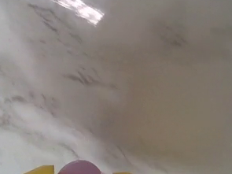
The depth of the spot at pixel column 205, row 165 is 9.8 cm.
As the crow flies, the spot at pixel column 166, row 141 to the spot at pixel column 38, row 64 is 4.7 cm.
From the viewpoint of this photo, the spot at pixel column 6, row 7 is 8.8 cm away.
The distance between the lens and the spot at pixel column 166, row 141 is 9.8 cm.
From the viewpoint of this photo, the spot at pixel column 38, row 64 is 9.6 cm away.
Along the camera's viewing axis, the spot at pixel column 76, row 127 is 10.6 cm out.
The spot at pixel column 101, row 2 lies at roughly 7.9 cm from the camera.
